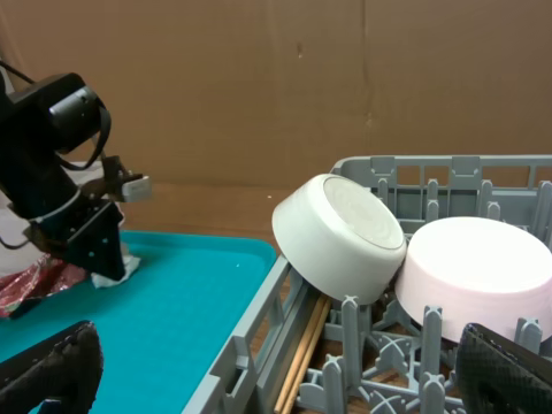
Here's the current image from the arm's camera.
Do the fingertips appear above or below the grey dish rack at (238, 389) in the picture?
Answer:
Above
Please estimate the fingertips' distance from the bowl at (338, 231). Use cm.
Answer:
About 17.8 centimetres
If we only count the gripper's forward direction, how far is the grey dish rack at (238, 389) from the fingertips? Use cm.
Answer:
About 7.5 centimetres
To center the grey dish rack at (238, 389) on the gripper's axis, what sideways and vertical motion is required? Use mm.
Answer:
Left 22 millimetres, down 110 millimetres
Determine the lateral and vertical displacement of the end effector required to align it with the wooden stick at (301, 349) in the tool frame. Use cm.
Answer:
Right 1.8 centimetres, down 15.1 centimetres
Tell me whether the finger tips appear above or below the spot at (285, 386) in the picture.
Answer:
Above
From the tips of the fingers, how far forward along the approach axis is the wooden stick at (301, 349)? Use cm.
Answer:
About 14.6 centimetres
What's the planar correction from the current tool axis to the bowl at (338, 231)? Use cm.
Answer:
Right 4.3 centimetres, down 5.7 centimetres
